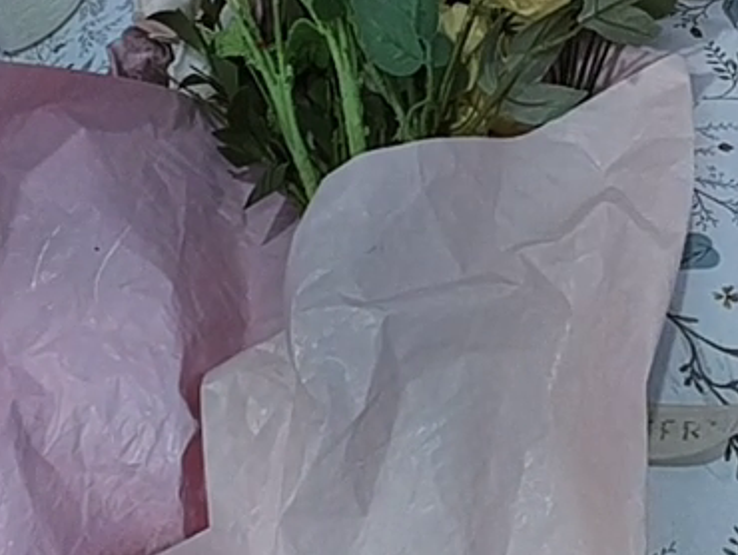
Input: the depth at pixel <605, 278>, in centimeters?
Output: Close to 23.1 cm.
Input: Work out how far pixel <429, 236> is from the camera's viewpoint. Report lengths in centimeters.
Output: Pixel <429, 236> sits about 24.8 cm away.
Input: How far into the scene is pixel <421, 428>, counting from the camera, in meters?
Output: Approximately 0.218 m.
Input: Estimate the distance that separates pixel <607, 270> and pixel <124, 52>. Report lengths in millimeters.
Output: Looks like 323 mm.
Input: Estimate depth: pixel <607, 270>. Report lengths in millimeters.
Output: The camera is 233 mm from pixel <607, 270>.
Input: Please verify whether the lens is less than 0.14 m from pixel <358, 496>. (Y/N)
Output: N
